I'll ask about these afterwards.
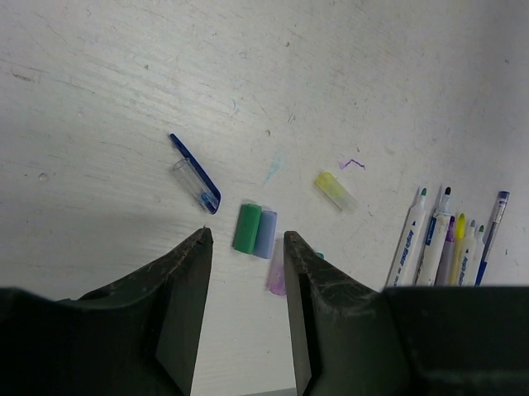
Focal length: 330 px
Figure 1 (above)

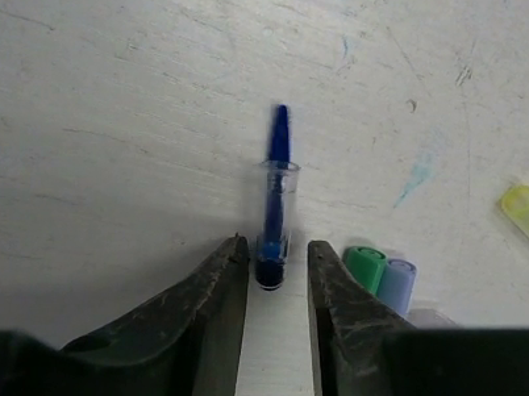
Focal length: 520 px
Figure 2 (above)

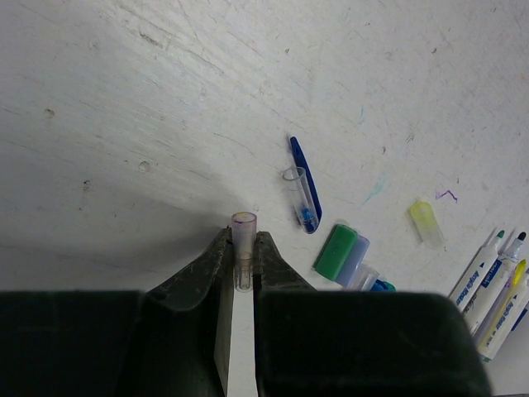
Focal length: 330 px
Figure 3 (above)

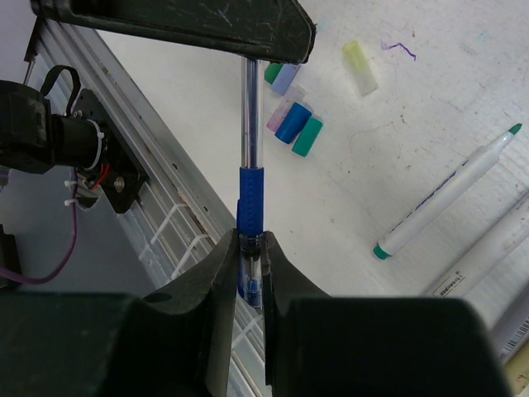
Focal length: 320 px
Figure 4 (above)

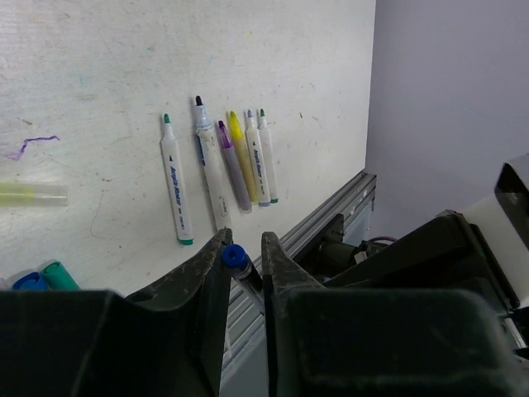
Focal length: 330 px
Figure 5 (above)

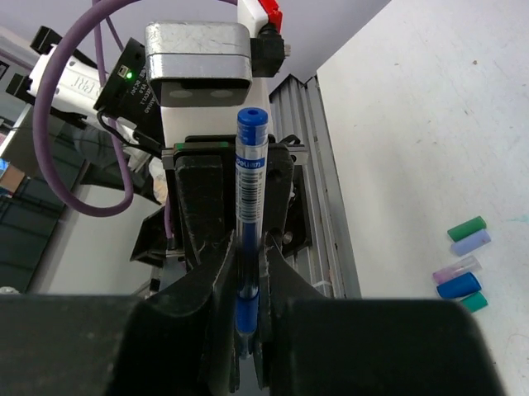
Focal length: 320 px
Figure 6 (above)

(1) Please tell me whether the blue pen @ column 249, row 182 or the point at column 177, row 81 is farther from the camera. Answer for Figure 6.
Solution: the point at column 177, row 81
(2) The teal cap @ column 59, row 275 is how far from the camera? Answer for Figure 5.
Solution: 19.7 centimeters
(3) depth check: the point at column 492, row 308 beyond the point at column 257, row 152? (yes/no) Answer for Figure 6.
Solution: yes
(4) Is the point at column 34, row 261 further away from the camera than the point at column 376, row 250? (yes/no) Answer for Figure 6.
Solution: yes
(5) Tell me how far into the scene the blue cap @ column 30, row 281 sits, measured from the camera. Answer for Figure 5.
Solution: 18.6 centimeters
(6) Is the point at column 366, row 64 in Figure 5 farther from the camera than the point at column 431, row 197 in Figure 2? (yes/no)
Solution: yes
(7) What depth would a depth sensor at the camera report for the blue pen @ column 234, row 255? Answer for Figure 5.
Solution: 12.0 centimeters
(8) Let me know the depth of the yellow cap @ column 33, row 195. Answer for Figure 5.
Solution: 18.5 centimeters
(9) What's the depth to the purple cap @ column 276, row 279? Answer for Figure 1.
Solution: 22.8 centimeters
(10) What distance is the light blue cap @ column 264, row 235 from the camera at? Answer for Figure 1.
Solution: 21.1 centimeters
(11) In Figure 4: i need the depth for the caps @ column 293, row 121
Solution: 25.5 centimeters
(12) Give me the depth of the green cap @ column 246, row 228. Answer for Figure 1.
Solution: 20.5 centimeters
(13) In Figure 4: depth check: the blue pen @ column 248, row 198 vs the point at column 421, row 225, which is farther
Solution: the point at column 421, row 225
